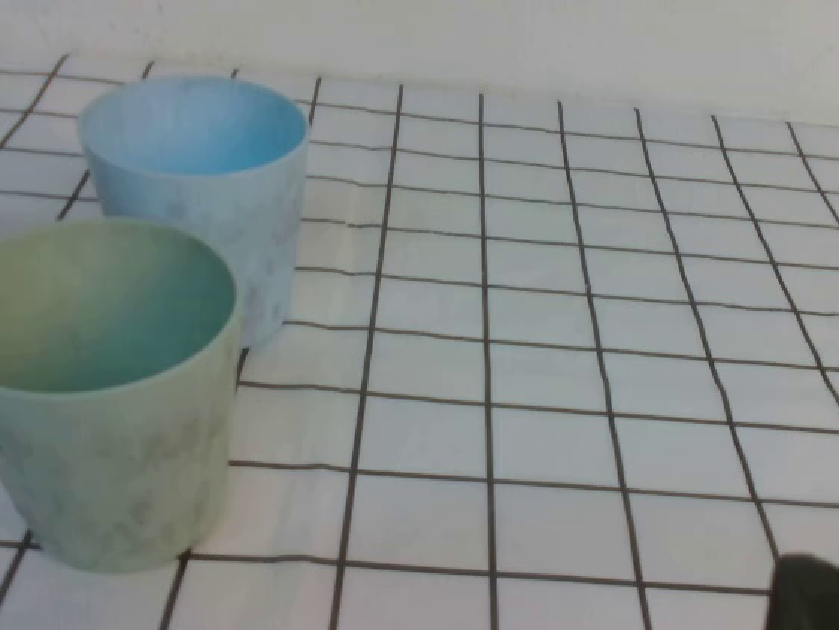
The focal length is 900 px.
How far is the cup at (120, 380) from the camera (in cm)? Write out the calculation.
Physical size ≈ 10.3 cm
Edge pixels: (120, 220), (120, 571)
Size in pixels = 571 − 220 = 351 px
Distance = focal length × physical size / size in pixels = 900 × 10.3 / 351 = 26.4 cm
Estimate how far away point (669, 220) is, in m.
0.47
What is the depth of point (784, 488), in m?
0.34
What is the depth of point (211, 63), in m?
0.54
